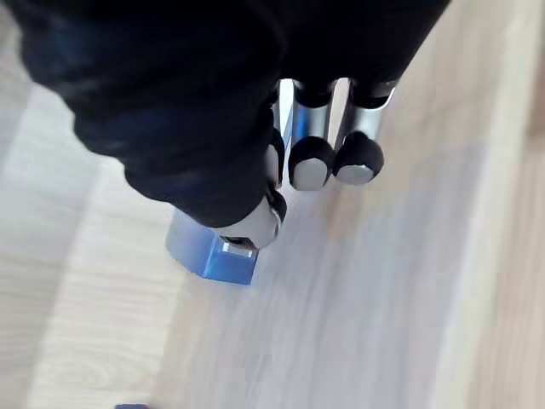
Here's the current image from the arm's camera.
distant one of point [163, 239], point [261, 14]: point [163, 239]
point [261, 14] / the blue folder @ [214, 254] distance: 15.7 cm
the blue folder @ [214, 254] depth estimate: 18.5 cm
